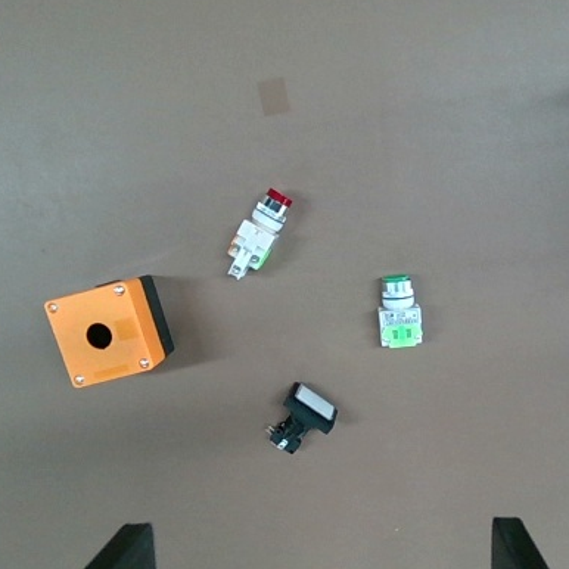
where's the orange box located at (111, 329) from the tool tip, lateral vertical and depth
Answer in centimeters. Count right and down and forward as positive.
[-19.9, -2.5, 31.1]
